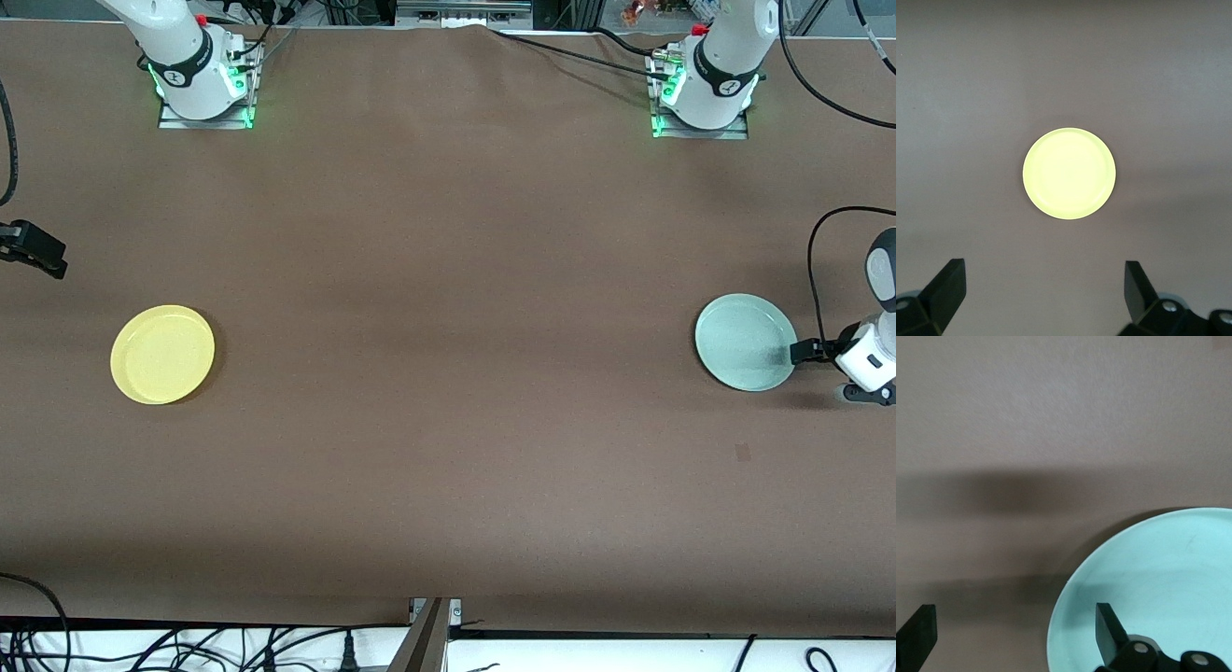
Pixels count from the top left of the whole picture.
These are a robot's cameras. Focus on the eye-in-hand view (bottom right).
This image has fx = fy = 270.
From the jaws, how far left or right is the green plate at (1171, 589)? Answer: 10.3 centimeters to the right
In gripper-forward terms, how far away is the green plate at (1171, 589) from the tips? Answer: 1.7 centimeters
